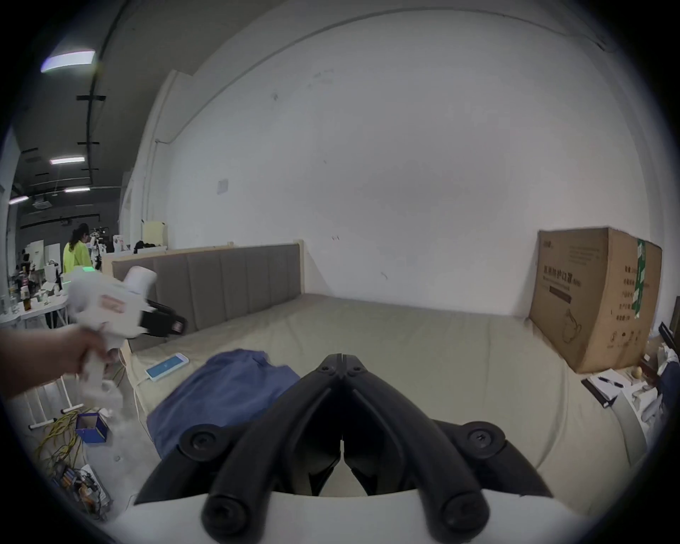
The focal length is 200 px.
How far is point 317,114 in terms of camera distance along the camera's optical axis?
1228mm

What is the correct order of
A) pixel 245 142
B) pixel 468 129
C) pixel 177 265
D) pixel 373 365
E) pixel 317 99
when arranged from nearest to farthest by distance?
pixel 373 365
pixel 177 265
pixel 468 129
pixel 317 99
pixel 245 142

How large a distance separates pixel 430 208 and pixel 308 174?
868 millimetres

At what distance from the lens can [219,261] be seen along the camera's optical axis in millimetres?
824

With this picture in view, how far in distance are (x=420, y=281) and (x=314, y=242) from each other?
2.453 feet

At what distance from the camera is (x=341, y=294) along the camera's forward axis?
1348 mm

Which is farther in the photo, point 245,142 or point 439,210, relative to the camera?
point 245,142

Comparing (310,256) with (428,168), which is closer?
(428,168)

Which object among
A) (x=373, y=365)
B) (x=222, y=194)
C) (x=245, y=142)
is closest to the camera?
(x=373, y=365)

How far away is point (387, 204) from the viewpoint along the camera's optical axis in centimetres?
112.7

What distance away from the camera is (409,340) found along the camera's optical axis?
2.334ft

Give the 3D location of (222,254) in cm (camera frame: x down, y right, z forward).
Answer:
(-8.5, -54.9, 83.9)

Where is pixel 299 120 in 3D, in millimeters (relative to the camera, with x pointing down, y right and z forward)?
(-1217, -320, 1301)

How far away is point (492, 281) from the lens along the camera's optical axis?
91.3 centimetres

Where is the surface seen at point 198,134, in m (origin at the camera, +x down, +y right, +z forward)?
(-2.001, -2.048, 2.000)

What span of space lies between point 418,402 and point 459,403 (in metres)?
0.106

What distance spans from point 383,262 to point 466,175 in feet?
2.356

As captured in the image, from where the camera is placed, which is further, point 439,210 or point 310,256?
point 310,256

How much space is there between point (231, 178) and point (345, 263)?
1501 mm

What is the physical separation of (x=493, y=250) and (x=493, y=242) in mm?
45

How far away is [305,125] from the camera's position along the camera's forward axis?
1.286 m

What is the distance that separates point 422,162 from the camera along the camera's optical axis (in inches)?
39.07

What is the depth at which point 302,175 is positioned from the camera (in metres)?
1.356
